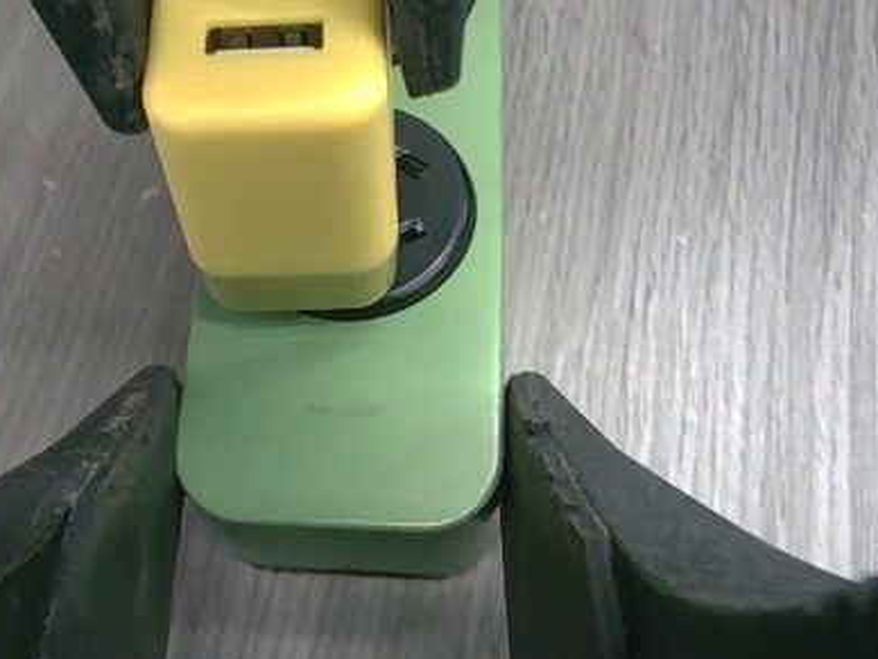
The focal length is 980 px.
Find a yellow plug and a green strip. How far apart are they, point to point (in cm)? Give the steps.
Yellow plug: pixel (268, 78), depth ≈ 9.7 cm
Green strip: pixel (340, 413), depth ≈ 13.1 cm
Offset across the image ≈ 3.8 cm
Depth offset = 13.1 - 9.7 = 3.4 cm
Total distance = sqrt(offset across the image^2 + depth offset^2) = sqrt(3.8^2 + 3.4^2) = 5.1 cm
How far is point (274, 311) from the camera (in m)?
0.138
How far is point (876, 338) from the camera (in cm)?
16.5
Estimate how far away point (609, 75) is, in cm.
19.2
